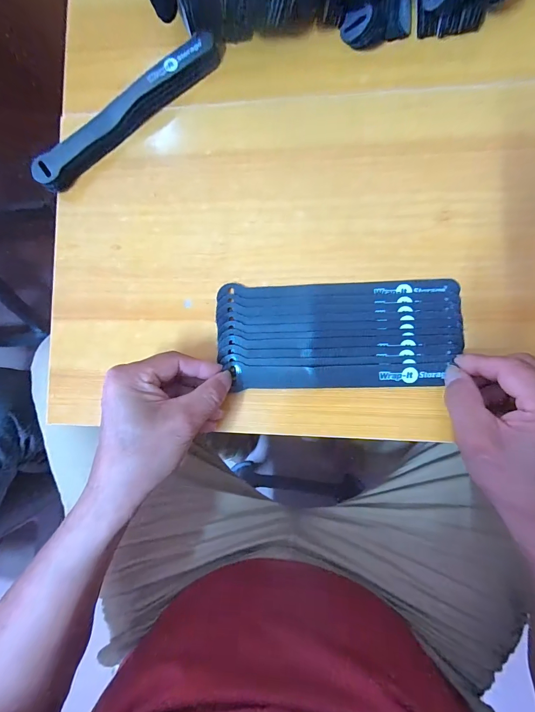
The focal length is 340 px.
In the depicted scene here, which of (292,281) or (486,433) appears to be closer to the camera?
(486,433)

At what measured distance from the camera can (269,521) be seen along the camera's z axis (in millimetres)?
397

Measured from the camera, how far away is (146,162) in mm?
322

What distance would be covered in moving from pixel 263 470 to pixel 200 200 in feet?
2.05

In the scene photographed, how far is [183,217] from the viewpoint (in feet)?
1.03

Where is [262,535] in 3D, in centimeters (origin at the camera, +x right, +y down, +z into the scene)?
(-0.5, 20.6, 39.1)

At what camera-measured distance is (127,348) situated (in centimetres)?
31.6

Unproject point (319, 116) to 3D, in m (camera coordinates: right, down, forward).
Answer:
(0.046, -0.211, 0.302)

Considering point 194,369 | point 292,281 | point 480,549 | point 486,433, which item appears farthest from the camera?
point 480,549

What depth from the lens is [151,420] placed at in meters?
0.24

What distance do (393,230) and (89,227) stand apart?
0.28 metres

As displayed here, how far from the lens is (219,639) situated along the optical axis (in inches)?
10.89

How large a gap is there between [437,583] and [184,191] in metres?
0.46

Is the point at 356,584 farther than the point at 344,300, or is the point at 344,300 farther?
the point at 356,584

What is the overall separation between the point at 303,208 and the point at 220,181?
81 millimetres

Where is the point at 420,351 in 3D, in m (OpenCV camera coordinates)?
(0.125, -0.004, 0.280)

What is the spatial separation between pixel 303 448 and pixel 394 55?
686 mm

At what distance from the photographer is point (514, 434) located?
215mm

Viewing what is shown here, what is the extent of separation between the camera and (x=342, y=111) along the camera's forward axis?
0.30 meters

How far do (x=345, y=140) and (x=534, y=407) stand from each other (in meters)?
0.25

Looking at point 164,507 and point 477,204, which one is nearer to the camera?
point 477,204

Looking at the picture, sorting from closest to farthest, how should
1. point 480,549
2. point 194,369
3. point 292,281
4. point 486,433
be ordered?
1. point 486,433
2. point 194,369
3. point 292,281
4. point 480,549

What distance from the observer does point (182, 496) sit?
0.39 m
